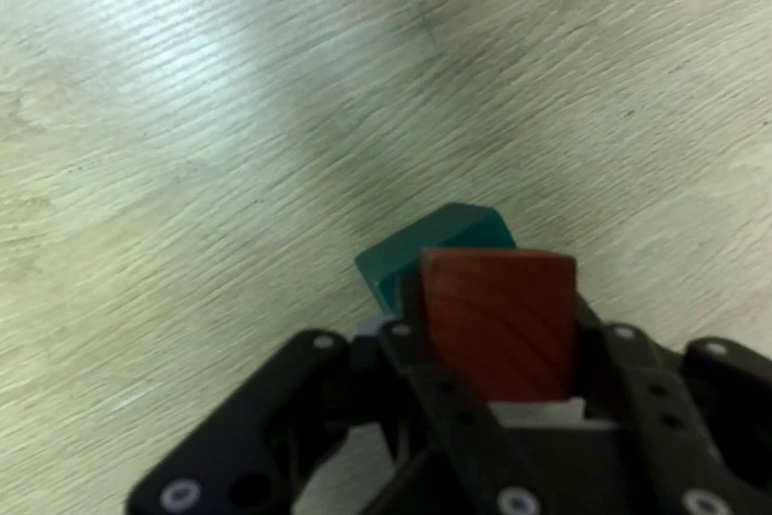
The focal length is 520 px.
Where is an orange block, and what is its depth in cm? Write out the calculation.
Position in the image: (502, 326)
Edges: (499, 249), (499, 400)
Span in pixels = 400 - 249 = 151 px
Physical span ~ 4.0 cm
Distance from the camera = focal length * physical span / span in pixels = 520 * 4.0 / 151 = 13.8 cm
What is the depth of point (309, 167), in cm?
21.2
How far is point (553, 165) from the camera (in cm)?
23.3
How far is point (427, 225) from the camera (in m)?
0.208
